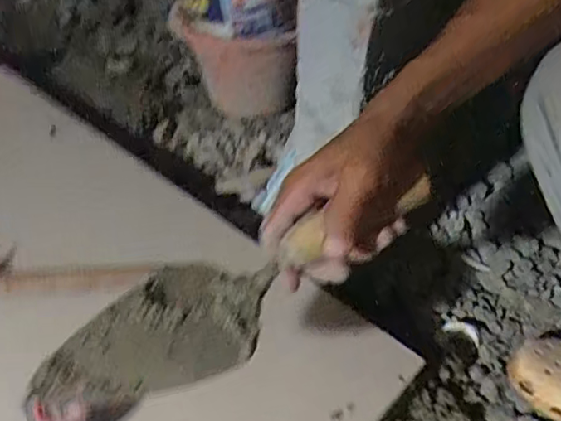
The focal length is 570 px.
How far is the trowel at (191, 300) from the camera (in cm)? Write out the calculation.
Edge pixels: (30, 380), (321, 254)
Actual size ≈ 23.3 cm
Apparent size = √((321 - 30)² + (380 - 254)²) = 317 px
Depth = focal length · actual size / apparent size = 570 · 23.3 / 317 = 41.9 cm
